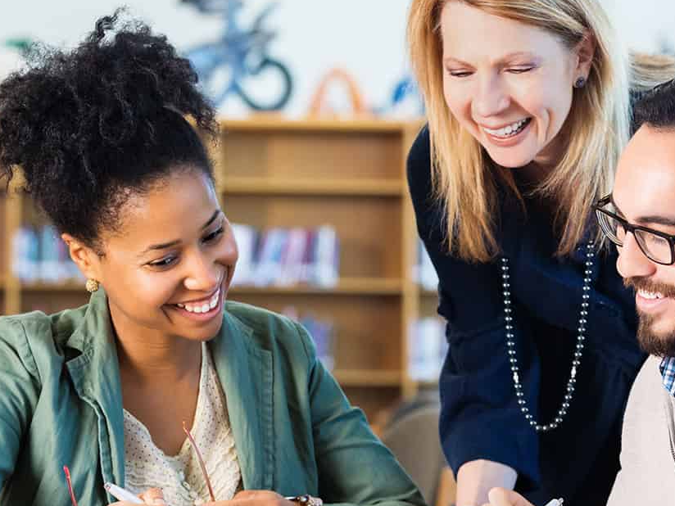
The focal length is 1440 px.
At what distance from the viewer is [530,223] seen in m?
2.18

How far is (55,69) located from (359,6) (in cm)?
619

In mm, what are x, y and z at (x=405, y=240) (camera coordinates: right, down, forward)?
(318, -59, 6734)

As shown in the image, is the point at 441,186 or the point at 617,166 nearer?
the point at 617,166

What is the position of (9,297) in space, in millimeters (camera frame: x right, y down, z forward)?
(-1517, 206, 6647)

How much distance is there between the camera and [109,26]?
193 centimetres

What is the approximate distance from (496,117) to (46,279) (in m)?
4.93

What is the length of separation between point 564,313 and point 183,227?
682mm

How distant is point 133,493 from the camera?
176 cm

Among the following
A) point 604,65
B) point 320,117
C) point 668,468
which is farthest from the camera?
point 320,117

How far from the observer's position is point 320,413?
77.0 inches

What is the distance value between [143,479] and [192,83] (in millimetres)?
526

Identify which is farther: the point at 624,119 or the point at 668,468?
the point at 624,119

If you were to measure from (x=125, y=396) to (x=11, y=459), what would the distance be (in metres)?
0.20

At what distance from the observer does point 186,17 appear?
7.63 metres

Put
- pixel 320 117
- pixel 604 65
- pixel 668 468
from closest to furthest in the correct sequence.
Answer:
pixel 668 468, pixel 604 65, pixel 320 117

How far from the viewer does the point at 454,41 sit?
1.97 metres

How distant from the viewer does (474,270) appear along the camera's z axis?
225cm

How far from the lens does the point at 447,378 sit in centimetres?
233

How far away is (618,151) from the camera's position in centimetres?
199

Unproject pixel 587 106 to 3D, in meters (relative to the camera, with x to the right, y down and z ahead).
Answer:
(0.34, -0.20, 1.99)

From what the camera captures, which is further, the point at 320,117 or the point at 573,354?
the point at 320,117

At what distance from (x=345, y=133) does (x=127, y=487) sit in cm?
513
